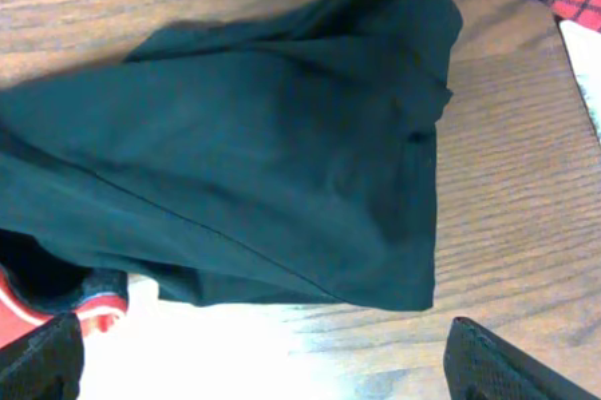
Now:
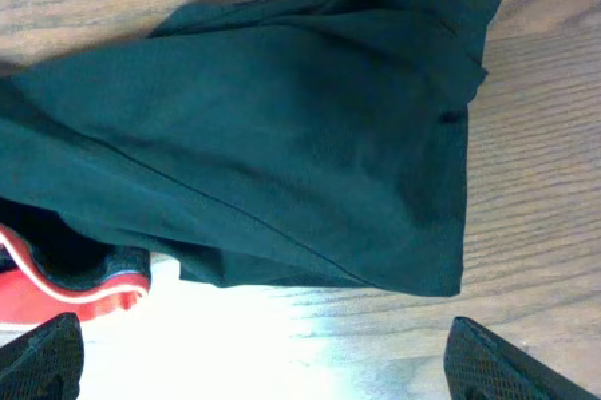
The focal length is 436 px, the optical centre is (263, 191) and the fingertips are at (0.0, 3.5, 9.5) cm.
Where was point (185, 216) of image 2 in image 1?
[163, 238]
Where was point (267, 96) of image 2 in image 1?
[242, 121]
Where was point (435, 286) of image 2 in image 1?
[409, 301]
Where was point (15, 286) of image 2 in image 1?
out of view
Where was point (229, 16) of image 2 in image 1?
[204, 41]
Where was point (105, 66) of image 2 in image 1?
[82, 91]
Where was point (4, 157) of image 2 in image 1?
out of view
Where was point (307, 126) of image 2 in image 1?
[280, 149]
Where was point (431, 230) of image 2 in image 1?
[402, 247]
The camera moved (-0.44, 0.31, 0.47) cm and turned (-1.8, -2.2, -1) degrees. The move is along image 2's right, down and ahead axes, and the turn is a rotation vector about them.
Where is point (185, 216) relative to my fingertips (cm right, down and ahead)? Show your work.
Same point in image 1: (163, 238)
Lens distortion: small
With the camera's turn undone = (163, 238) rotated by (1.8, 2.2, 1) degrees = (180, 222)
Parallax in y = 222 - 216 = 6 px, too small to triangulate
Depth ≈ 24.0 cm
Right of the camera = (x - centre x) × depth / focal length = (185 - 263) × 24.0 / 436 = -4.3 cm
Down from the camera = (y - centre y) × depth / focal length = (216 - 191) × 24.0 / 436 = 1.4 cm
Offset = (right, down, depth) - fingertips = (-4.3, 1.4, 24.0) - (0.0, 3.5, 9.5) = (-4.3, -2.1, 14.5) cm
Would the fingertips close on that exact spot? no
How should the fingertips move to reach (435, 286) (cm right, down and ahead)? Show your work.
Same point in image 1: (409, 301)
Lens distortion: small, but the parallax is too slight for a reliable depth
Depth ≈ 24.8 cm
Right of the camera = (x - centre x) × depth / focal length = (435 - 263) × 24.8 / 436 = 9.8 cm
Down from the camera = (y - centre y) × depth / focal length = (286 - 191) × 24.8 / 436 = 5.4 cm
Offset = (right, down, depth) - fingertips = (9.8, 5.4, 24.8) - (0.0, 3.5, 9.5) = (9.8, 1.9, 15.3) cm
Would the fingertips close on that exact spot? no
